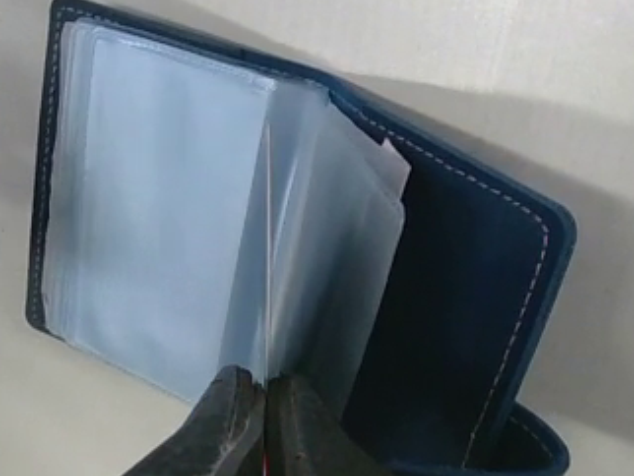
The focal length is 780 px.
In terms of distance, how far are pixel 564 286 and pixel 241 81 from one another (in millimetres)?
86

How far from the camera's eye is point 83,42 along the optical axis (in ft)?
0.670

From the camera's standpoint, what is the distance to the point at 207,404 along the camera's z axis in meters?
0.116

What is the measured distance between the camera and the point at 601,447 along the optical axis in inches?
6.68

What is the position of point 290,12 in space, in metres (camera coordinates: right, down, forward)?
(-0.007, -0.054, 0.188)

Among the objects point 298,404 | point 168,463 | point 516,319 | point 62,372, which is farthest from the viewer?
point 62,372

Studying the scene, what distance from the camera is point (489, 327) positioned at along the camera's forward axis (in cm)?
16.4

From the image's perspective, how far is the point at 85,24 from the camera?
0.206 m

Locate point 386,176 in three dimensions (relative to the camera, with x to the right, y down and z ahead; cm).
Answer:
(1.4, -1.3, 16.4)

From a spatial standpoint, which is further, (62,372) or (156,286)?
(62,372)

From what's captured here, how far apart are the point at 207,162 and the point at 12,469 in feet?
0.629

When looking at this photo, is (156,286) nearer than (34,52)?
Yes

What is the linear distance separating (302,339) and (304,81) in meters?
0.062

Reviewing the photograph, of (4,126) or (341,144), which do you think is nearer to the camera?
(341,144)

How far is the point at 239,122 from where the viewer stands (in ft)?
0.599

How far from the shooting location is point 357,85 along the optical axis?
0.600ft

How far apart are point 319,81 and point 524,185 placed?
0.054 meters

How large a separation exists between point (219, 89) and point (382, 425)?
8.8cm

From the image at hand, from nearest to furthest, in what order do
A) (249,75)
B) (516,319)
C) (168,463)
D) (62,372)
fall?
(168,463), (516,319), (249,75), (62,372)

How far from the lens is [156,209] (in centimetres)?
20.5

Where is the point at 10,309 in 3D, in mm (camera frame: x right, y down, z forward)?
(-114, 27, 281)

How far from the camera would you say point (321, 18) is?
0.604ft

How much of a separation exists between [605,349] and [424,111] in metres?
0.064
